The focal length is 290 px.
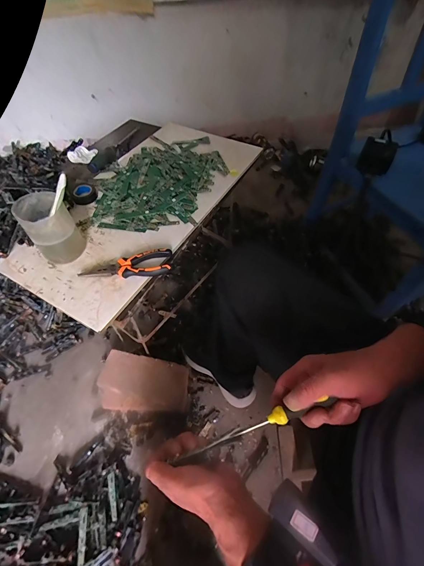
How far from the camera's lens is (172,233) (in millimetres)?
550

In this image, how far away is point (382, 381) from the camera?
0.988ft

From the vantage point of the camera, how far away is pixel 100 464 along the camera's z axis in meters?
0.685

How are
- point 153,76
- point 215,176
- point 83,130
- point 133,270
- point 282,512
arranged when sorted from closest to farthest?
point 282,512 → point 133,270 → point 215,176 → point 153,76 → point 83,130

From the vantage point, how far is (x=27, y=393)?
0.790m

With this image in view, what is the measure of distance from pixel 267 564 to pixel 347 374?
0.186 metres

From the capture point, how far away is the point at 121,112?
121.3 cm

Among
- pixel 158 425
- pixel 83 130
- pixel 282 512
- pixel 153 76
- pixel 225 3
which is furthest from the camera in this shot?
pixel 83 130

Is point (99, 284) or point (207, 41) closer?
point (99, 284)

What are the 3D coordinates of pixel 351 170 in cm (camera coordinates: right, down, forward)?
(33.6, -27.0, 68.7)

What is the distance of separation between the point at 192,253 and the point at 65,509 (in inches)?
30.64

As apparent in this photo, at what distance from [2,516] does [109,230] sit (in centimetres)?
65.9

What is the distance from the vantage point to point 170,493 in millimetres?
298

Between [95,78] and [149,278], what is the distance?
1.075 metres

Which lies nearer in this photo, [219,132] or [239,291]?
[239,291]

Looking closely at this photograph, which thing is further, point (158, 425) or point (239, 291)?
point (158, 425)

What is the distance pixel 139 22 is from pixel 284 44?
1.704 feet

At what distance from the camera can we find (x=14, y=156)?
4.124 feet

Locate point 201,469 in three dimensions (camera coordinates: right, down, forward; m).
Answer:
(-0.012, 0.208, 0.317)

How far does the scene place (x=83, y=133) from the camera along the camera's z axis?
126.7 centimetres

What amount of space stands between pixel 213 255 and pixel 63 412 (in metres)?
0.652

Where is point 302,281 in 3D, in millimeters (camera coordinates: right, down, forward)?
(150, -3, 471)

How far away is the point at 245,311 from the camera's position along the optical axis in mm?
490
